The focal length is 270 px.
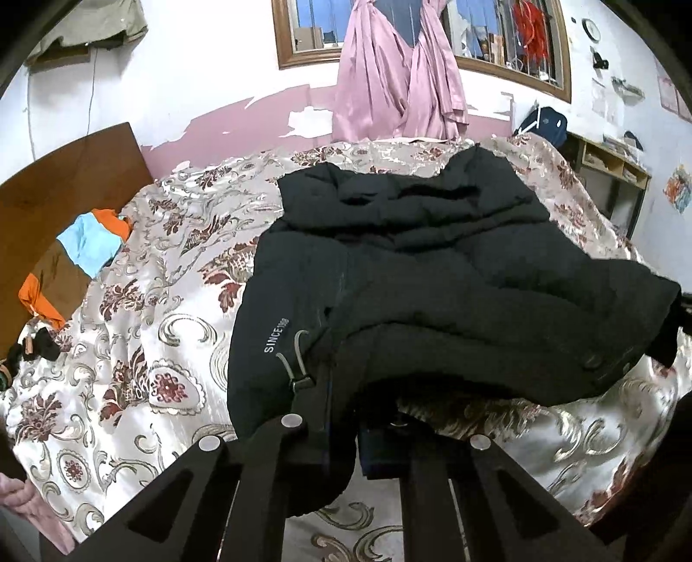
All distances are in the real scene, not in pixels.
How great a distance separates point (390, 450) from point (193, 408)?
0.756 ft

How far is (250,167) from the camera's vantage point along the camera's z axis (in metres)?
0.93

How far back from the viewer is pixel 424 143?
3.362 ft

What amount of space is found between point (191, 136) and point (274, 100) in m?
0.49

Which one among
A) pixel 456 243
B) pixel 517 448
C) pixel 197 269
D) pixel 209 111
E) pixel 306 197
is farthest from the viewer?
pixel 209 111

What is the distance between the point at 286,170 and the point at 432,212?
68.4 cm

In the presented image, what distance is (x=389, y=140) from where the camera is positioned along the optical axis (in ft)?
3.62

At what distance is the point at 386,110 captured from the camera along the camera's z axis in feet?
3.36

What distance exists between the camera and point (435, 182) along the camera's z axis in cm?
41.5

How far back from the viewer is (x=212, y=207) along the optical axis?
0.62 meters

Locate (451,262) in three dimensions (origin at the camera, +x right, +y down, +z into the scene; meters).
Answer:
(0.151, -0.053, 0.342)

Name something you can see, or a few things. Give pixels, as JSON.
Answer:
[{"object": "large black padded jacket", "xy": [433, 268]}, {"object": "flowered bedspread", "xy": [151, 346]}, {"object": "wooden headboard", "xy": [56, 202]}]

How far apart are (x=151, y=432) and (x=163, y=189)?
47.84 inches

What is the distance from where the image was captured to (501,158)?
47.3 cm

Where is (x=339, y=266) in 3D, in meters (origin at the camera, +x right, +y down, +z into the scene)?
(-0.003, -0.042, 0.321)

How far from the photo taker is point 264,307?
0.840 ft

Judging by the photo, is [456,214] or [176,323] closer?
[176,323]

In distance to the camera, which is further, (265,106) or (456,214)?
(265,106)
